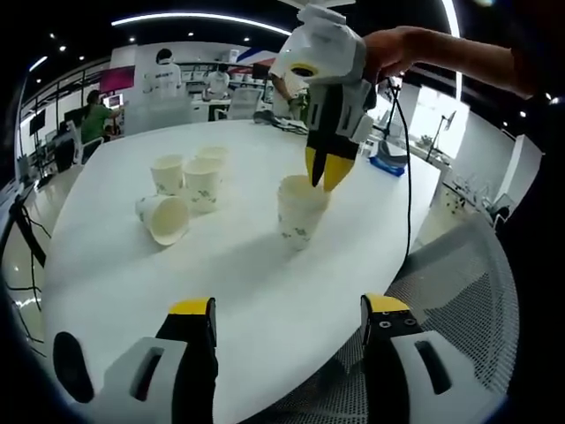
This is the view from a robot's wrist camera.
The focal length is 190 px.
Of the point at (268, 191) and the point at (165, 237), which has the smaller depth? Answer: The point at (165, 237)
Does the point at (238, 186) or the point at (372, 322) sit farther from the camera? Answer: The point at (238, 186)
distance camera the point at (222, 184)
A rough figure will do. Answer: Around 41 cm
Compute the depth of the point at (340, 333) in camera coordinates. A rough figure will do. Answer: Around 18 cm
